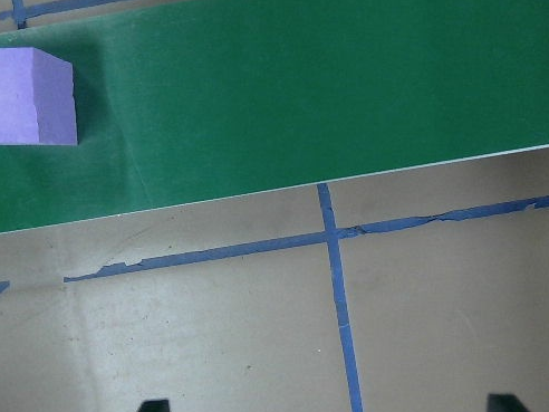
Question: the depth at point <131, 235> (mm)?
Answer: 479 mm

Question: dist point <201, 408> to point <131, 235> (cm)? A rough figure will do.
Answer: 18 cm

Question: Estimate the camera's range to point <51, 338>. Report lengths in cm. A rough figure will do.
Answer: 49 cm

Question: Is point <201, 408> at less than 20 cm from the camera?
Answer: no

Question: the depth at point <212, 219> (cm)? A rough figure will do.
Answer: 47 cm

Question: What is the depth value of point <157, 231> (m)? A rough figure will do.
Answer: 0.48 m

